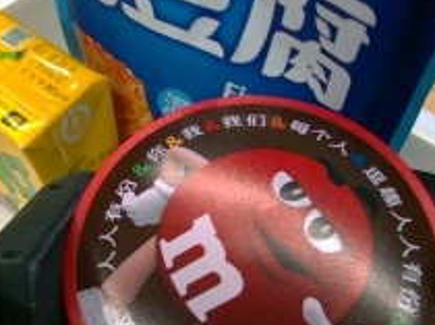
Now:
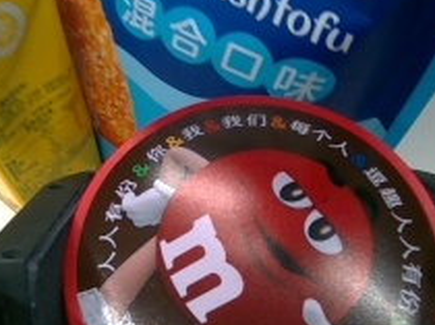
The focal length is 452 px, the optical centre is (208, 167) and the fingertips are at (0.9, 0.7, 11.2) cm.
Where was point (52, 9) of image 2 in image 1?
[109, 104]
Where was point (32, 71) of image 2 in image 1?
[90, 147]
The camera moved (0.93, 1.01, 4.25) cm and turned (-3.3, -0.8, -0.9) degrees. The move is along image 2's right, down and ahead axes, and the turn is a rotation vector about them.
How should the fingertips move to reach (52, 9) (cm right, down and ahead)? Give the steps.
Same point in image 1: (109, 104)
Lens distortion: small
With the camera's turn undone = (109, 104) rotated by (3.3, 0.8, 0.9) degrees = (116, 76)
Shift in y = 76 - 9 = 67 px
Pixels from centre = 76 - 167 = -91 px
Depth = (focal length * move down - pixels from centre * move ahead) / shift = (452 * 1.01 - (-91) * 4.25) / 67 = (456.52 - (-386.75)) / 67 = 843.27 / 67 = 12.6 cm
Right of the camera = (x - centre x) * depth / focal length = (52 - 208) * 12.6 / 452 = -4.3 cm
Down from the camera = (y - centre y) * depth / focal length = (9 - 167) * 12.6 / 452 = -4.4 cm
Offset = (right, down, depth) - fingertips = (-4.3, -4.4, 12.6) - (0.9, 0.7, 11.2) = (-5.2, -5.1, 1.4) cm
If I closed now, would that point be between the fingertips? no
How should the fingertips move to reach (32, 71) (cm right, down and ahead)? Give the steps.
Same point in image 1: (90, 147)
Lens distortion: small
With the camera's turn undone = (90, 147) rotated by (3.3, 0.8, 0.9) degrees = (97, 119)
Shift in x = 97 - 32 = 65 px
Pixels from centre = 97 - 208 = -111 px
Depth = (focal length * move right - pixels from centre * move ahead) / shift = (452 * 0.93 - (-111) * 4.25) / 65 = (420.36 - (-471.75)) / 65 = 892.11 / 65 = 13.7 cm
Right of the camera = (x - centre x) * depth / focal length = (32 - 208) * 13.7 / 452 = -5.3 cm
Down from the camera = (y - centre y) * depth / focal length = (71 - 167) * 13.7 / 452 = -2.9 cm
Offset = (right, down, depth) - fingertips = (-5.3, -2.9, 13.7) - (0.9, 0.7, 11.2) = (-6.2, -3.6, 2.5) cm
If I closed now, would that point be between the fingertips? no
